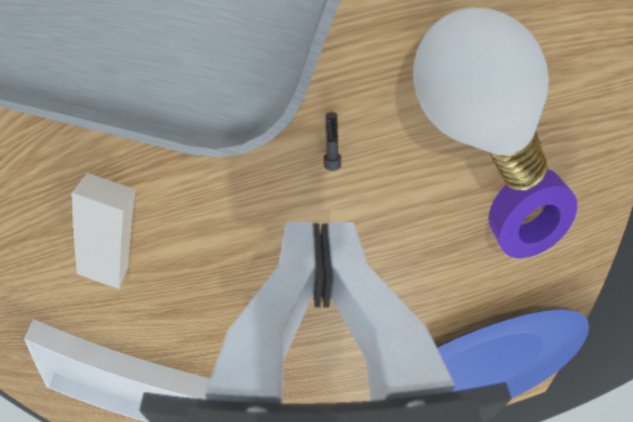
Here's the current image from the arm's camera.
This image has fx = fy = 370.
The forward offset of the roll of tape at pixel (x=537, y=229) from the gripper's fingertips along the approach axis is 2.3 inches.
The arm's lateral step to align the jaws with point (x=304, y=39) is 0.2 inches left.
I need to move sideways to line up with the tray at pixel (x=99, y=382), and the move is 10.3 inches left.
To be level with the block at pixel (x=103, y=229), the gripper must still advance 1.9 inches.
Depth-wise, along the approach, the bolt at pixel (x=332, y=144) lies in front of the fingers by 2.3 inches.
